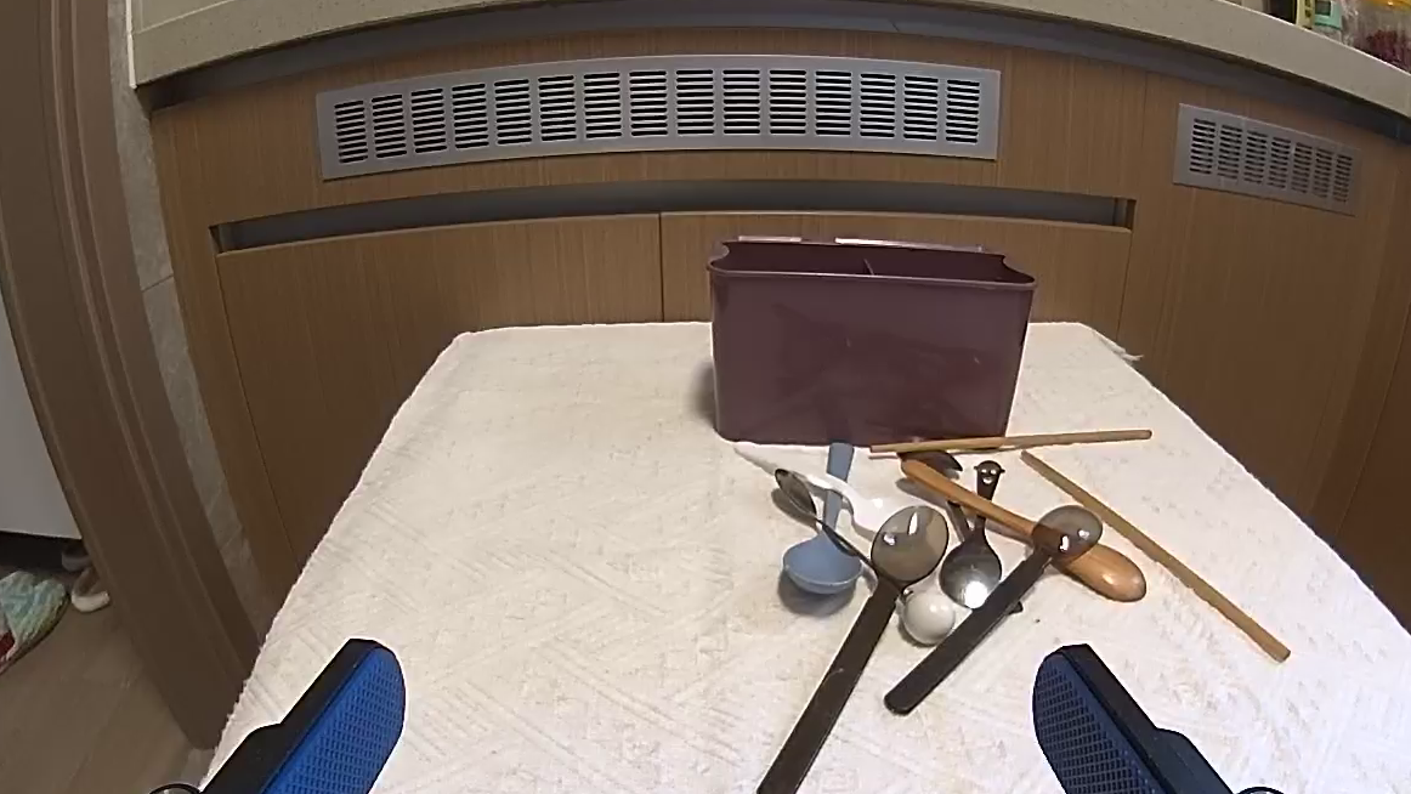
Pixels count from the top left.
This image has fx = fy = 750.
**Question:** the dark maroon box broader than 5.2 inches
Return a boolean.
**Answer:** true

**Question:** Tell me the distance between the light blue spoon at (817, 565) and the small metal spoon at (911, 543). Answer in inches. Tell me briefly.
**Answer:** ~1.7 inches

